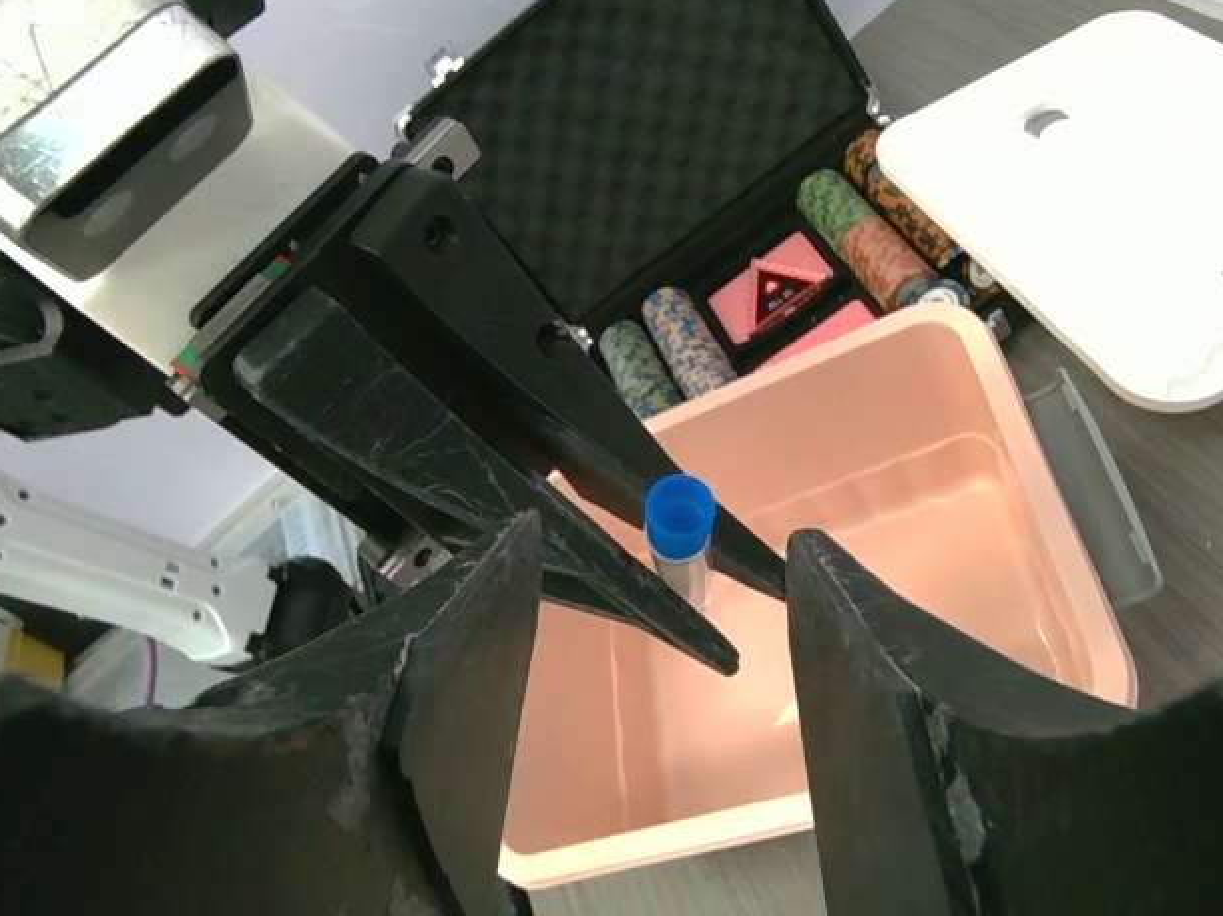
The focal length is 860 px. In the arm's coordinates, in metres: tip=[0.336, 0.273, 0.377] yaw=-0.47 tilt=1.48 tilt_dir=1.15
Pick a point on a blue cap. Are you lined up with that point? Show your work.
Blue cap: pixel (680, 514)
Going straight down, the gripper lands at: (1026, 844)
Offset right in the picture: about 0.000 m
Offset up in the picture: about 0.009 m
Picture right, in the arm's axes = (cos(yaw), sin(yaw)) = (cos(-0.47), sin(-0.47)) = (0.892, -0.453)
Picture up, in the arm's axes = (-sin(yaw), cos(yaw)) = (0.453, 0.892)
Move = offset right * picture right + offset up * picture up = 0.000 * (0.892, -0.453) + 0.009 * (0.453, 0.892) = (0.004, 0.008) m
New position = tip + move = (0.336, 0.273) + (0.004, 0.008) = (0.340, 0.281) m
Length of the move = sqrt(0.004^2 + 0.008^2) = 0.009 m
Lined up (within 0.02 m)? 0.009 < 0.02, so yes
